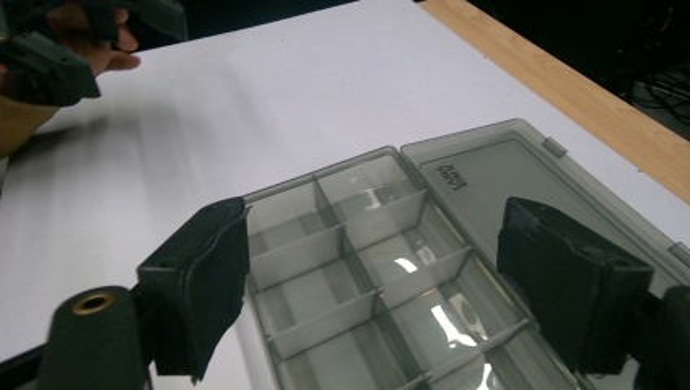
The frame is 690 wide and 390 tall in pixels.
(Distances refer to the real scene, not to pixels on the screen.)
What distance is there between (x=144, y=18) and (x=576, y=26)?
146.6 cm

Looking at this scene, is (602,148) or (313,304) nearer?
(313,304)

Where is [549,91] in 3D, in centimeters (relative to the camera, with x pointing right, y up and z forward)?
(23.1, 11.6, 39.7)

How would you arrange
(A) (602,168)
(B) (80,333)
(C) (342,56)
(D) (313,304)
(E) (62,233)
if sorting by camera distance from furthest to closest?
1. (C) (342,56)
2. (A) (602,168)
3. (E) (62,233)
4. (D) (313,304)
5. (B) (80,333)

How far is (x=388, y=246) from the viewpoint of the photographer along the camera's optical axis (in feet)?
0.847

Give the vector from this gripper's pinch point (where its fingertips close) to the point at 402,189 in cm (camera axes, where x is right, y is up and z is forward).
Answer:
(3.9, 1.1, 17.7)

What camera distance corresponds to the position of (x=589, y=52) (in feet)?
4.209

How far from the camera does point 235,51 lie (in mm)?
430

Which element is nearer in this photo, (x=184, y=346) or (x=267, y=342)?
(x=184, y=346)

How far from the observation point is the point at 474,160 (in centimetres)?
31.0

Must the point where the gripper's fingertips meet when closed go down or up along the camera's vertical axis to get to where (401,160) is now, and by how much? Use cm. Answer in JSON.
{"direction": "up", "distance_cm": 3.2}

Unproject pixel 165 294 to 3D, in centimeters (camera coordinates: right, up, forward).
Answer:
(-3.1, -1.8, 6.2)

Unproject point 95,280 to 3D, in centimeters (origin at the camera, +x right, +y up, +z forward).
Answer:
(-17.5, -6.0, 24.7)

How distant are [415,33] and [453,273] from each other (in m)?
0.338

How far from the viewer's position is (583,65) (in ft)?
4.342

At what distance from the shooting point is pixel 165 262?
0.208 ft

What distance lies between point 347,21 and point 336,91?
6.06 inches

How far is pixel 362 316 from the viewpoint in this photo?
0.699 ft

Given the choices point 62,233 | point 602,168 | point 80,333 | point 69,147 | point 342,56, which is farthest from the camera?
point 342,56

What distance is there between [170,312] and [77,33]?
31.2 cm

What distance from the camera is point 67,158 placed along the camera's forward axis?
32.2 centimetres

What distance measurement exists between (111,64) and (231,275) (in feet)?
1.056

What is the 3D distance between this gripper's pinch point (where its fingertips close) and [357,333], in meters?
0.134

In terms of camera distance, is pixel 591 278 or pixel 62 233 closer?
pixel 591 278

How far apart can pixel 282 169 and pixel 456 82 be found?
0.215 metres

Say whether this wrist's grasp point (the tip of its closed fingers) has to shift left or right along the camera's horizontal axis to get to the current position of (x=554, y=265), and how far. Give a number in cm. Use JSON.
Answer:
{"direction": "right", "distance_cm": 3.5}

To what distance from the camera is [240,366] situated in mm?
211
